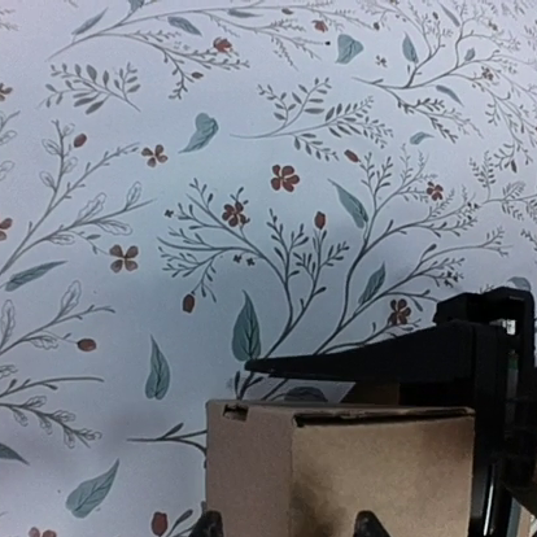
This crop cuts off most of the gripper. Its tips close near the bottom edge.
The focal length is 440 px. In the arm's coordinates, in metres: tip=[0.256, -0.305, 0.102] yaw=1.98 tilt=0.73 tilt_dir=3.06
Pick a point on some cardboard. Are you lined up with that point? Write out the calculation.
Cardboard: at (293, 472)
Spot straight below the gripper: (269, 519)
Error right in the image ≈ 0.004 m
Error up in the image ≈ 0.014 m
Image right, in the arm's axes = (cos(yaw), sin(yaw)) = (cos(1.98), sin(1.98)) = (-0.398, 0.917)
Image up, in the arm's axes = (-sin(yaw), cos(yaw)) = (-0.917, -0.398)
Move = error right × image right + error up × image up = 0.004 × (-0.398, 0.917) + 0.014 × (-0.917, -0.398) = (-0.014, -0.002) m
New position = tip + move = (0.256, -0.305) + (-0.014, -0.002) = (0.242, -0.307) m
Length of the move = √((-0.014)² + (-0.002)²) = 0.014 m
Lined up (within 0.02 m)? 0.014 < 0.02, so yes
